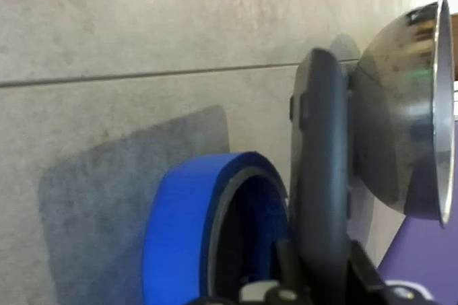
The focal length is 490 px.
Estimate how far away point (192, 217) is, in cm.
17.6
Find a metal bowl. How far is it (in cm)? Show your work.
Pixel: (403, 75)
Endpoints: (402, 16), (402, 212)
Size in the image = 212 - 16 = 196 px
Physical size ≈ 15.8 cm
Distance = focal length * physical size / size in the image = 490 * 15.8 / 196 = 39.5 cm
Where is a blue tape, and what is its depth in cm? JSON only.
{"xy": [220, 183], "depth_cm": 18.5}
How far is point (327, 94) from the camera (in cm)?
15.8
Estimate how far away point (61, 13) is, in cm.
14.5
